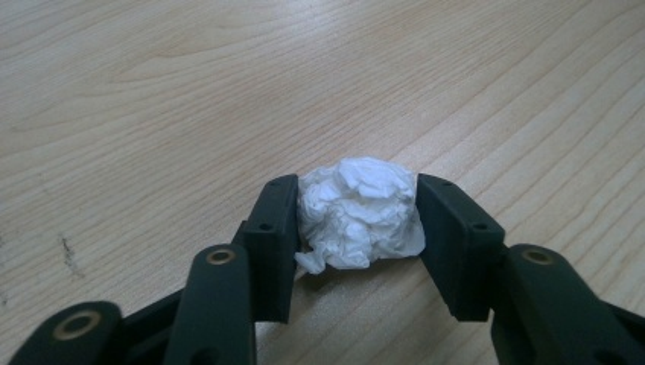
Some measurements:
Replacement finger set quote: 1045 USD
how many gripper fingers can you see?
Two gripper fingers are visible, one on each side.

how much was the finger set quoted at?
The replacement finger set was quoted at 1045 USD.

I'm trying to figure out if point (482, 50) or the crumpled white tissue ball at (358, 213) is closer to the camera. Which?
the crumpled white tissue ball at (358, 213)

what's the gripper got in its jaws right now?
a crumpled white tissue

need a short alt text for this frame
Wrist view of a black gripper over a wooden surface

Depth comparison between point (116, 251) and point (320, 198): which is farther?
point (116, 251)

